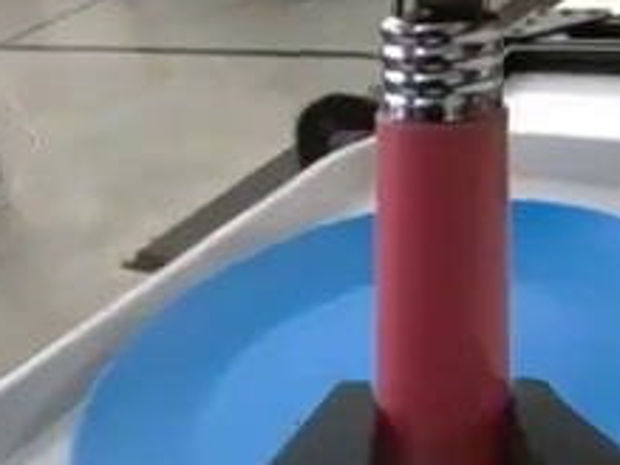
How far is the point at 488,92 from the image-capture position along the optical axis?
93mm

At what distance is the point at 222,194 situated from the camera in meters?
2.656

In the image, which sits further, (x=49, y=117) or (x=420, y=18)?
(x=49, y=117)

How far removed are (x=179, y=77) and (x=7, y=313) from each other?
163.9 cm

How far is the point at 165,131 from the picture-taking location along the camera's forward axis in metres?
3.233

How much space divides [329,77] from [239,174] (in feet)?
2.414

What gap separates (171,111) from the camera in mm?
3396

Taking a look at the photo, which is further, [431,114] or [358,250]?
[358,250]

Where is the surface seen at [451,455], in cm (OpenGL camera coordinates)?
(1.5, -2.4, -9.6)

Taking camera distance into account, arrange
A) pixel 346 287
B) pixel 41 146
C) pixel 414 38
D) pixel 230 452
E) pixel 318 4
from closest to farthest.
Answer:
pixel 414 38, pixel 230 452, pixel 346 287, pixel 41 146, pixel 318 4

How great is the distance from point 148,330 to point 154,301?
0.099ft

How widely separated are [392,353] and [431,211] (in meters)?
0.016

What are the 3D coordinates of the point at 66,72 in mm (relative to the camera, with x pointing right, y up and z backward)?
(-1099, 724, -4246)

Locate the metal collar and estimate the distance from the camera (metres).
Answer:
(437, 63), 0.092 metres

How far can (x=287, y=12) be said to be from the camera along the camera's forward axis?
423.3 cm

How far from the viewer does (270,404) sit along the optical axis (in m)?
0.367

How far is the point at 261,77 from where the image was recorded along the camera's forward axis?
11.467 feet

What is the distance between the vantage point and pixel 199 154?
2.989 meters
